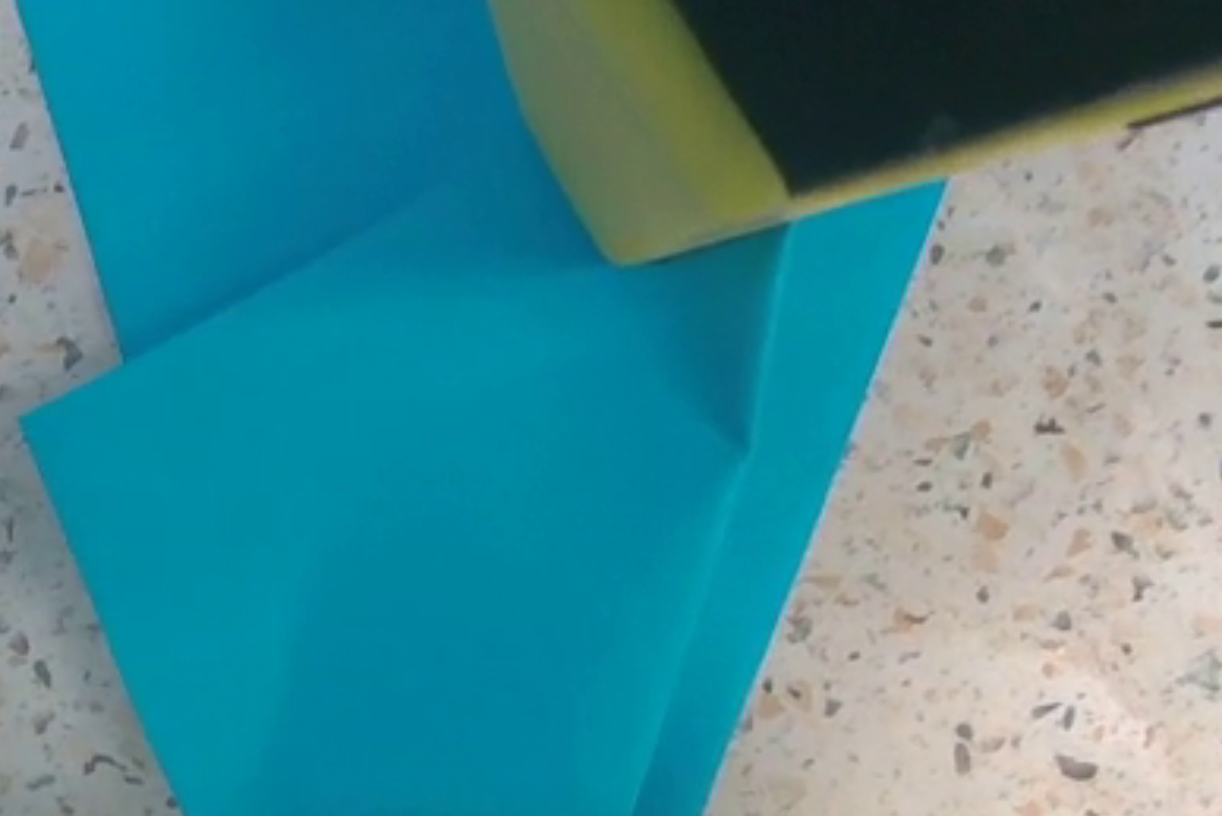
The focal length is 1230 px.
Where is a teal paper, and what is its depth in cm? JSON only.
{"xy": [436, 502], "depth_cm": 12.6}
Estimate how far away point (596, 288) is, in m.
0.128
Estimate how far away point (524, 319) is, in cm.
12.8
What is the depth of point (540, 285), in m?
0.128
